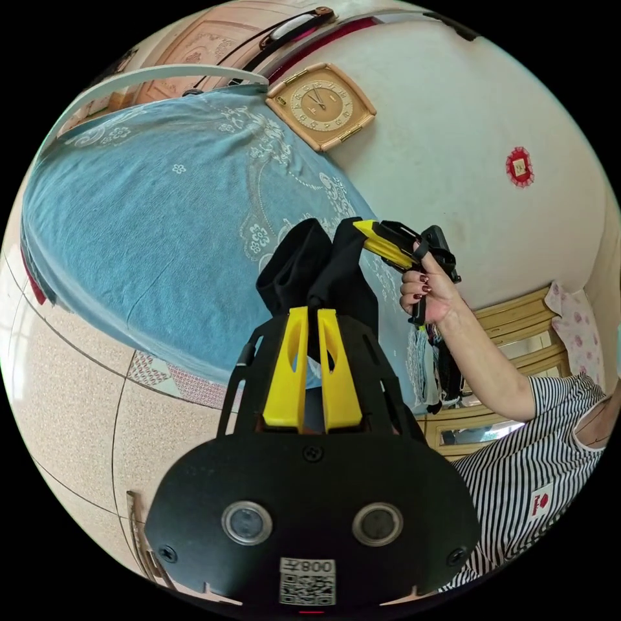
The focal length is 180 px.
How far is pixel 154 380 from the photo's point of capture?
2.235ft

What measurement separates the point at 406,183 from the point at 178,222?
1.564m

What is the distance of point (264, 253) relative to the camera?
39.1cm

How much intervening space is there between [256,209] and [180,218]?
20.4 cm

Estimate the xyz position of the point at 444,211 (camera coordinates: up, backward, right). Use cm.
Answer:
(92.5, -118.3, 115.4)

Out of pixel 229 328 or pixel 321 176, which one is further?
pixel 321 176

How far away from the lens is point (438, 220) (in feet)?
4.194

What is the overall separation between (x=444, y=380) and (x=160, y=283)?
2204 mm

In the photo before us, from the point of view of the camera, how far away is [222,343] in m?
0.287

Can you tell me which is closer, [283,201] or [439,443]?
[283,201]

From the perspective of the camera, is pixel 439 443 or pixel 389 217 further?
pixel 439 443

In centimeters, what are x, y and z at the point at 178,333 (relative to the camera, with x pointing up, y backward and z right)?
(-2.6, -23.9, -21.0)

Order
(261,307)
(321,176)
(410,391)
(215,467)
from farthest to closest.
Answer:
(410,391) > (321,176) > (261,307) > (215,467)

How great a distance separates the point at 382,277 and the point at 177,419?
4.706ft

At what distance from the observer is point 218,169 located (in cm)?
32.7

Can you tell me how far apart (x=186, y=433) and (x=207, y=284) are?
96.5 cm

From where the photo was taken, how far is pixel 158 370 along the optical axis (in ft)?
2.322

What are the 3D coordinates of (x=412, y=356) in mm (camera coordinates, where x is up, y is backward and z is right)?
(-293, -1210, 740)

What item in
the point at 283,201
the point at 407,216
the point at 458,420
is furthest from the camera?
the point at 458,420

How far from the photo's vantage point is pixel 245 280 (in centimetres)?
33.7

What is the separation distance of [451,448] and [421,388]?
177.7 cm

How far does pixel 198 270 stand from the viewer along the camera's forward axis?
267mm

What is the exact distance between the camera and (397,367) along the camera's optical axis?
90.7cm
